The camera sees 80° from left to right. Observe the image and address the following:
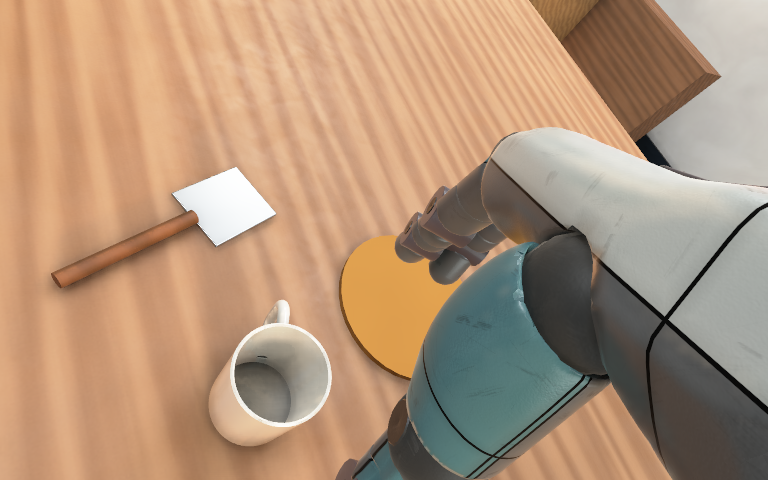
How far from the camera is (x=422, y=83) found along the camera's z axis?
2.955 feet

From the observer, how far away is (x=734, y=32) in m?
2.825

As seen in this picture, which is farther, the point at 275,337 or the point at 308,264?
the point at 308,264

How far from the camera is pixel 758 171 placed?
2815mm

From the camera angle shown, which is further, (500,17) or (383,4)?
(500,17)

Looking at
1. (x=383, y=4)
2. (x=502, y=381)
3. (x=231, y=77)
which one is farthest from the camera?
(x=383, y=4)

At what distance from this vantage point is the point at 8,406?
352mm

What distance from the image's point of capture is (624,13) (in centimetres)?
279.2

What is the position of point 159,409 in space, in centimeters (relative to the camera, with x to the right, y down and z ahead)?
(-19.5, 14.7, 40.0)

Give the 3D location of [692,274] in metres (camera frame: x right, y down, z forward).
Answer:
(0.048, 0.005, 0.071)

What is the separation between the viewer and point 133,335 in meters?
0.420

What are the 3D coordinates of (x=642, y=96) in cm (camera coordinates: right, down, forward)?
(155.5, -86.3, 276.9)

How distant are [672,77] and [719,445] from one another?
3178 mm

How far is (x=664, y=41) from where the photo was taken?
2643mm

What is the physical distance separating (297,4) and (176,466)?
2.488 ft

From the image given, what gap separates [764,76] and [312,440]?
3.471 m

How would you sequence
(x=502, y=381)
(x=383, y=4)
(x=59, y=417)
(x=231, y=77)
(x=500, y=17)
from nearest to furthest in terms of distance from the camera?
(x=502, y=381) < (x=59, y=417) < (x=231, y=77) < (x=383, y=4) < (x=500, y=17)

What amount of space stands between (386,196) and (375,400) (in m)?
0.299

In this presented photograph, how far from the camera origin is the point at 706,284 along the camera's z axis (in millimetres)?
69

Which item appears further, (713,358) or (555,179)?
(555,179)

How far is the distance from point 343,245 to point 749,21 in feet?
11.116

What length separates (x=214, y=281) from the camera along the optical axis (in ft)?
1.588
